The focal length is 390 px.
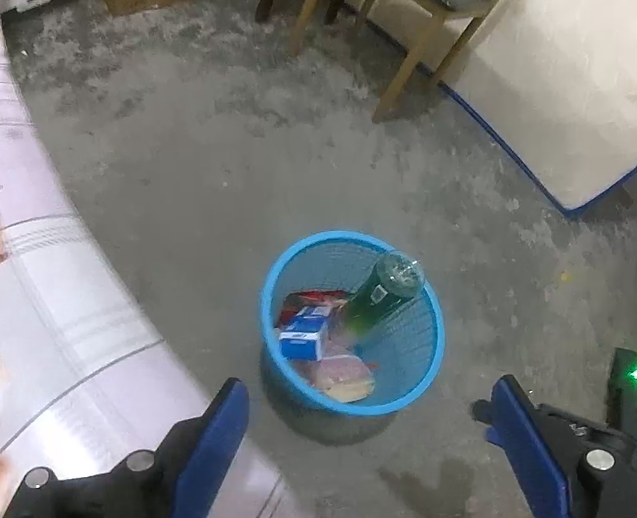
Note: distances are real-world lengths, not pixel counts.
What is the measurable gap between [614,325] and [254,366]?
42.55 inches

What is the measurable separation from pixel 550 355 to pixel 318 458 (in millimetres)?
625

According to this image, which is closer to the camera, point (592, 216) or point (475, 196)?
point (475, 196)

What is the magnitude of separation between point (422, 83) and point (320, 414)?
109.6cm

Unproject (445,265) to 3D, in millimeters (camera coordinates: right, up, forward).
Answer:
(283, -13, 846)

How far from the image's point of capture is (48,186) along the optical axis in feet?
0.64

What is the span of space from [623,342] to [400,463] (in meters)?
0.88

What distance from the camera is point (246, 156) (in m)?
0.83

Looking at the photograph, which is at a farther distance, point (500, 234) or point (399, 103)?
point (399, 103)

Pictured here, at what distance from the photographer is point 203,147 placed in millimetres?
808

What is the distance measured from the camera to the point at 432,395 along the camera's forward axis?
0.69 m

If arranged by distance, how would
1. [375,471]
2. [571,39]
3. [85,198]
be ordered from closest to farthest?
[375,471] < [85,198] < [571,39]

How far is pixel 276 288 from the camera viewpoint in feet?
1.59

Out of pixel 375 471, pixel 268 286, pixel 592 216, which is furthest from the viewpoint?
pixel 592 216

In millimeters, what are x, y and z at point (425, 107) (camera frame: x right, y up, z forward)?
(321, 479, 1134)

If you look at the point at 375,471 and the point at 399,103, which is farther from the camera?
the point at 399,103

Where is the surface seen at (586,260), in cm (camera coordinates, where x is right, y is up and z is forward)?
(85.6, 0.6, 105.1)

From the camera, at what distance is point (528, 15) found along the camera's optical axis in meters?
0.89

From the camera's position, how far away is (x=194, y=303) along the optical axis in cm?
64.5

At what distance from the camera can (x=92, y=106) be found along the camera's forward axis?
0.78 m

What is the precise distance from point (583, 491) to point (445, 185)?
993 millimetres

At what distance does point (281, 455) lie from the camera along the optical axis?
564mm

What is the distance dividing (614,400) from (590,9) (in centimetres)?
113.2
